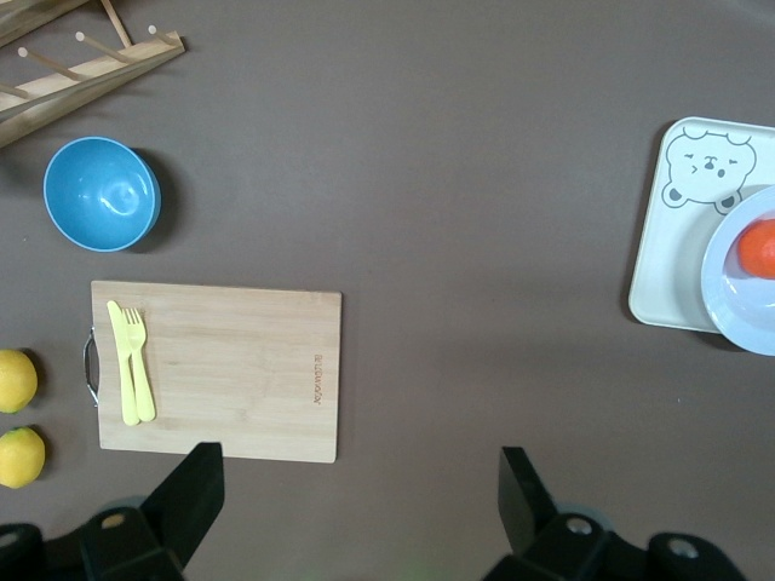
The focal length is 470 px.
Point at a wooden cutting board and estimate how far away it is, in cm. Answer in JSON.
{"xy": [244, 360], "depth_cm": 62.5}
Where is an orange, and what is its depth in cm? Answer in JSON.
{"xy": [757, 239], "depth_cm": 56.6}
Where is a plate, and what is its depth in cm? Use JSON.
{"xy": [739, 299], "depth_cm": 61.8}
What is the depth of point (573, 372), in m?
0.639
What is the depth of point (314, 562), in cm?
68.5
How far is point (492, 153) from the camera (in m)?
0.595
